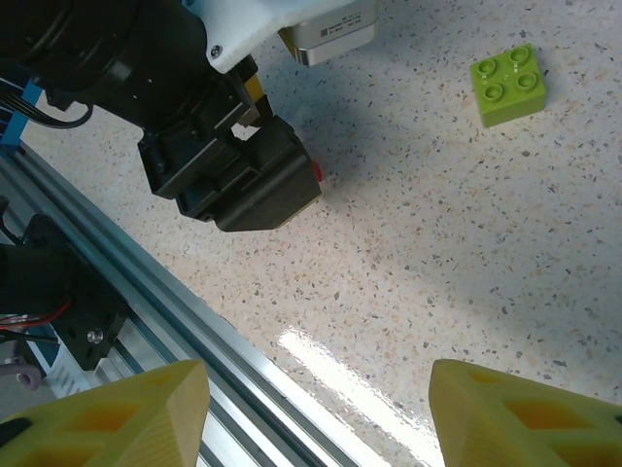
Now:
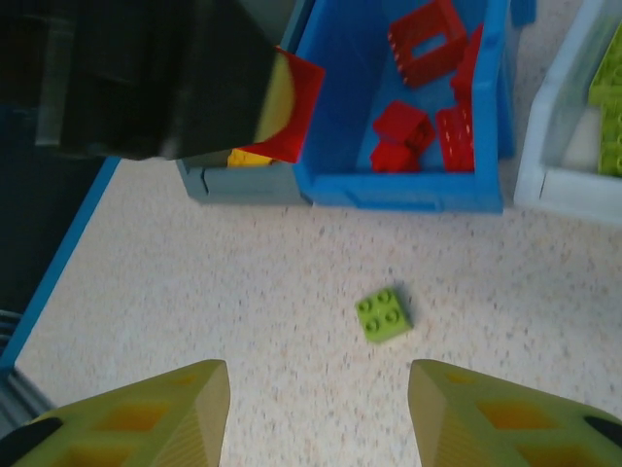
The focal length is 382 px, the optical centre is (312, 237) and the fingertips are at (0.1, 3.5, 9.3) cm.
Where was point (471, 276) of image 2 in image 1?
out of view
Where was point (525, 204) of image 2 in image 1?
out of view
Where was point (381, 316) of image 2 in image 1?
[509, 82]
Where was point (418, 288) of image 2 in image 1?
[562, 58]
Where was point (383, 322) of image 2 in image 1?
[511, 89]
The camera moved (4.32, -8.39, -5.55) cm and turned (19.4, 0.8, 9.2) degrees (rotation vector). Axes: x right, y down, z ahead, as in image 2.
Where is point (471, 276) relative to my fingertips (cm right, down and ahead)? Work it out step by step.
Same point in image 1: out of view, so can't triangulate
Depth: about 27.5 cm
Right of the camera: about 11.6 cm
Down from the camera: about 2.8 cm
From the fingertips = (right, down, depth) - fingertips = (11.6, 2.8, 27.5) - (0.1, 3.5, 9.3) = (11.5, -0.7, 18.2) cm
Between the fingers? no
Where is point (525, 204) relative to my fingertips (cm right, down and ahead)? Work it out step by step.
Same point in image 1: out of view, so can't triangulate
Depth: about 24.3 cm
Right of the camera: about 13.7 cm
Down from the camera: about -2.1 cm
From the fingertips = (right, down, depth) - fingertips = (13.7, -2.1, 24.3) - (0.1, 3.5, 9.3) = (13.6, -5.6, 15.0) cm
Between the fingers? no
